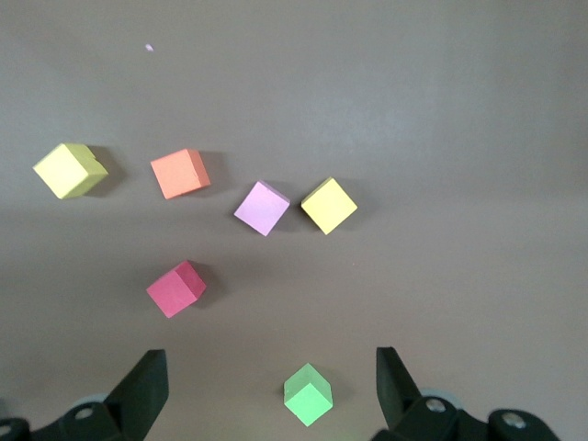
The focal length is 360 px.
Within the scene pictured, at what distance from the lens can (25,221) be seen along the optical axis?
60.9cm

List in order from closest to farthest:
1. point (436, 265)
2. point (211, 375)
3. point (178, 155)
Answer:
1. point (178, 155)
2. point (436, 265)
3. point (211, 375)

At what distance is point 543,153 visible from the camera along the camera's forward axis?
57.1 centimetres

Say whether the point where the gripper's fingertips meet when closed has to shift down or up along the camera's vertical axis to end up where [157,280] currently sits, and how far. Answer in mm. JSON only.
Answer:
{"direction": "down", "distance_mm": 37}

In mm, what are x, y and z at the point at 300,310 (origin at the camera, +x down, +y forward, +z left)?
(158, 630, -8)

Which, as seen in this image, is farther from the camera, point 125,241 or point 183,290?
point 125,241

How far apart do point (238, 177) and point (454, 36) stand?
15.88 inches

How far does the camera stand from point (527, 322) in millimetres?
624

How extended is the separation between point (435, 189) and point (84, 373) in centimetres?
71.3

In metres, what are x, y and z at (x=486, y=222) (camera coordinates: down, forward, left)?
(0.001, 0.594, -0.320)

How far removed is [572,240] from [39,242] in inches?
36.04

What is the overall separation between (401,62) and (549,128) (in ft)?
0.86

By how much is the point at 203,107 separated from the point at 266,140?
4.48 inches

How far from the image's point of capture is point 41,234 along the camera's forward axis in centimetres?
61.3

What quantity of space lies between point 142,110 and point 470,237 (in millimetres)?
583

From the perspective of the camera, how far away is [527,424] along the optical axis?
0.302 ft

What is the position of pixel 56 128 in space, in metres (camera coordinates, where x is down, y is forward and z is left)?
(-0.155, 0.580, 0.395)

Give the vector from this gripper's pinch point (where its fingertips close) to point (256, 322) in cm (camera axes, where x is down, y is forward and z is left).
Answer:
(12.1, 47.1, 6.0)

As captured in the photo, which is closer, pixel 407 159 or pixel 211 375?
pixel 407 159

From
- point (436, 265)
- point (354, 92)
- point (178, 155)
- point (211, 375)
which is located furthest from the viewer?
point (211, 375)

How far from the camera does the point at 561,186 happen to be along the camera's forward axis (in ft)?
1.90

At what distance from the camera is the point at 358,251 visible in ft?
2.00

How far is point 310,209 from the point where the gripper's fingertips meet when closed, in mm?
384

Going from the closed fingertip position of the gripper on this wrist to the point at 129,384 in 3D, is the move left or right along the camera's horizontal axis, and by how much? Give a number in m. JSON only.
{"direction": "left", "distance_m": 0.045}

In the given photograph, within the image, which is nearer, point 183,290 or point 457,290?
point 183,290

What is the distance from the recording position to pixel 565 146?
56.8 cm

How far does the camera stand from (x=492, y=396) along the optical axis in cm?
65.2
